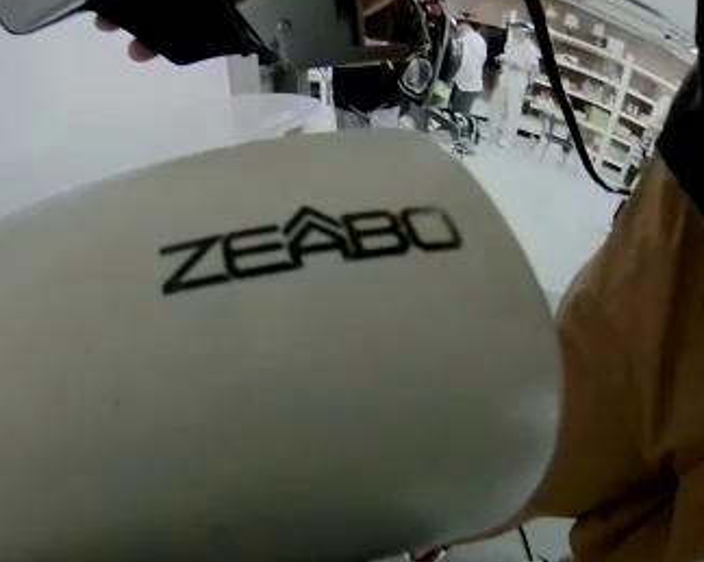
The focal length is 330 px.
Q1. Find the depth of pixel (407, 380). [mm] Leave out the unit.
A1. 49

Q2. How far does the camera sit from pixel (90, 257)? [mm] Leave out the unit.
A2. 47

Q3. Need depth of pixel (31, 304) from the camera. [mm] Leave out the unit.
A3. 40

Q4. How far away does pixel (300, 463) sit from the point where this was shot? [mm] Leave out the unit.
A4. 43

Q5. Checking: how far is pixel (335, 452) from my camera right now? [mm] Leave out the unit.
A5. 44

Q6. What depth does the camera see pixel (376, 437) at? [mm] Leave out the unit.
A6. 47

